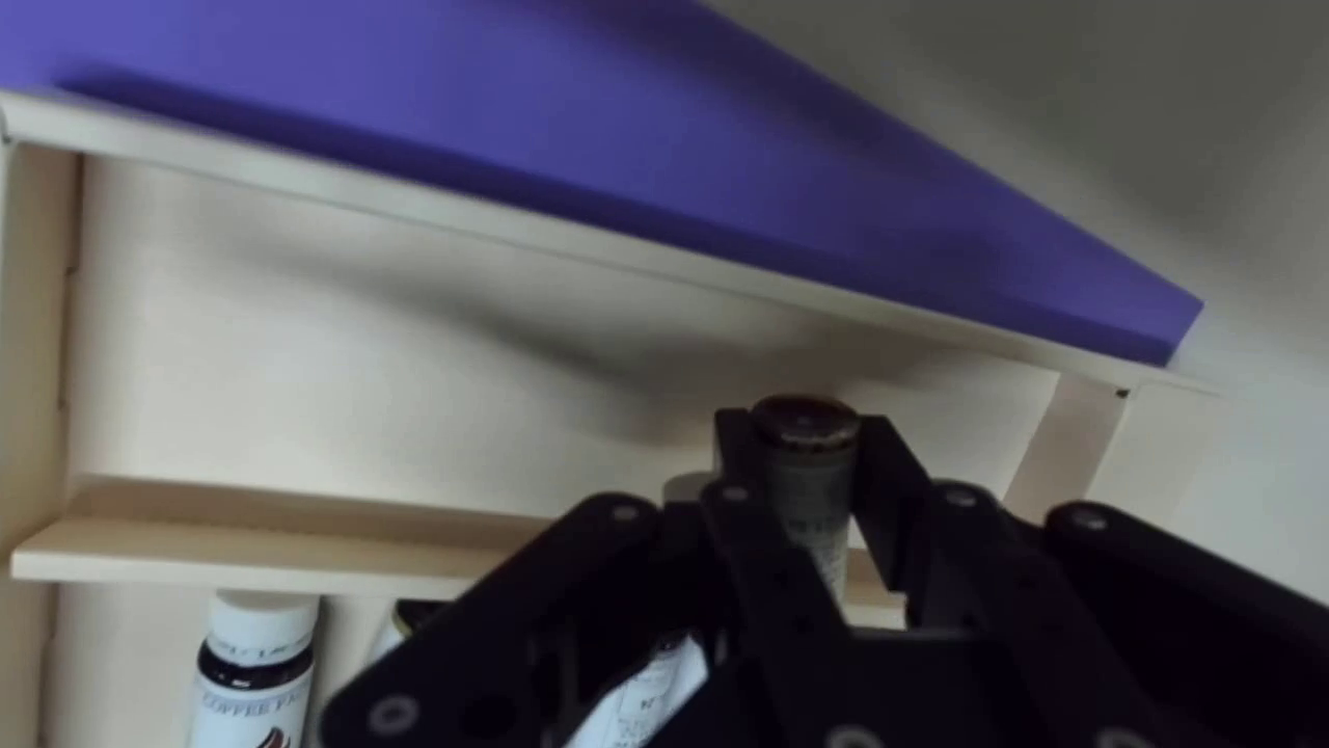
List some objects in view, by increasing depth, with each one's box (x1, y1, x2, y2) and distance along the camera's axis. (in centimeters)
- wooden shelf box: [0, 92, 1220, 748]; 16.1 cm
- white coffee bottle: [188, 591, 319, 748]; 16.9 cm
- purple board: [0, 0, 1201, 365]; 16.9 cm

